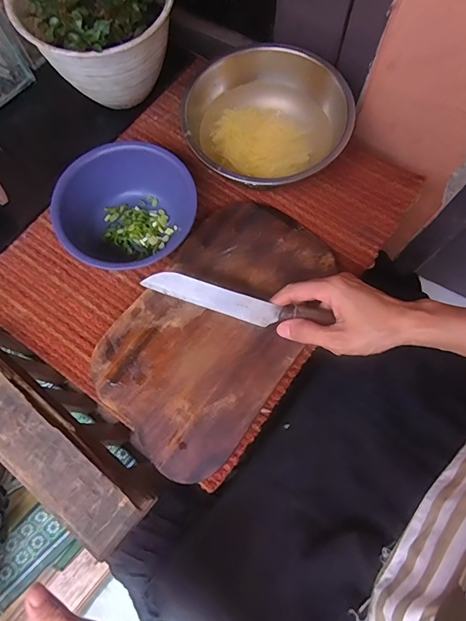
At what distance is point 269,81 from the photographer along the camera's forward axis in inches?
20.29

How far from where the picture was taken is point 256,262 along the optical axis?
0.471 meters

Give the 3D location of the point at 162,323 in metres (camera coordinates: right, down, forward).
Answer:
(-0.077, 0.014, 0.459)

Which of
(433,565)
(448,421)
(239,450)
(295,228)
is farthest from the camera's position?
(295,228)

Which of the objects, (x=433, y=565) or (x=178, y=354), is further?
(x=178, y=354)

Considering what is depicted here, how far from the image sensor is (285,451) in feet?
1.562

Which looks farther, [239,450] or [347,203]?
[347,203]

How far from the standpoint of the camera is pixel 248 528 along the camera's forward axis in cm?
43.6

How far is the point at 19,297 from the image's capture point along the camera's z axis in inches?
19.27

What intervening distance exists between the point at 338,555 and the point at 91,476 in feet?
0.794

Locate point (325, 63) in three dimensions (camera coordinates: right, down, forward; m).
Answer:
(0.110, -0.291, 0.480)

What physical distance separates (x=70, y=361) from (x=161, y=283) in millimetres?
150

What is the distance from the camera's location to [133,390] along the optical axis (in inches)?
17.45

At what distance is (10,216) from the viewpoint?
0.546 meters

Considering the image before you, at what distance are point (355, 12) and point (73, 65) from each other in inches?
12.24

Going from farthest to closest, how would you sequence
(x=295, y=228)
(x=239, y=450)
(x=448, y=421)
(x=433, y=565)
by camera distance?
1. (x=295, y=228)
2. (x=239, y=450)
3. (x=448, y=421)
4. (x=433, y=565)

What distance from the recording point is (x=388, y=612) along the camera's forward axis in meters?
0.321

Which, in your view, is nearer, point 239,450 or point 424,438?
point 424,438

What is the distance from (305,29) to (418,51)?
0.449 feet

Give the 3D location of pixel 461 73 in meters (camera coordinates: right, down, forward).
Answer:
(0.247, -0.257, 0.437)

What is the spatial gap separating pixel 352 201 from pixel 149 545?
18.76 inches

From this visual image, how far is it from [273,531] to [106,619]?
23.86 inches

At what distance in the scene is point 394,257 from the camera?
788 mm
